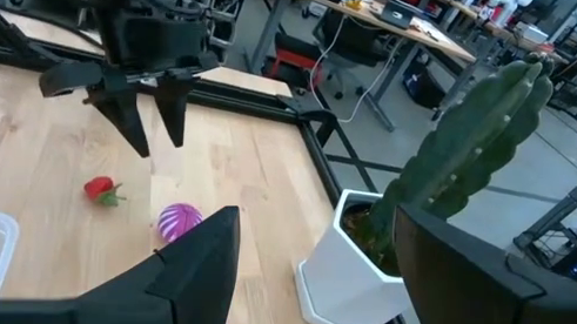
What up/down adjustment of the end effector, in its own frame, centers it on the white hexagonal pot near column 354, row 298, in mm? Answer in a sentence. The up/down move of the end effector in its own frame that lines it up with the white hexagonal pot near column 354, row 298 is 226 millimetres down.
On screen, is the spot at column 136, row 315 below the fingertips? Yes.
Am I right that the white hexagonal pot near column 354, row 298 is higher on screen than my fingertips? No.
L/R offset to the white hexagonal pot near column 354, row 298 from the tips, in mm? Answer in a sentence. With respect to the gripper tips, the lateral displacement of the white hexagonal pot near column 354, row 298 is 69 millimetres to the right.
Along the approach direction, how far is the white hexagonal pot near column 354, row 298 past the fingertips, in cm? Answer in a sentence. The forward distance from the fingertips along the tool axis to the white hexagonal pot near column 354, row 298 is 22.7 centimetres.
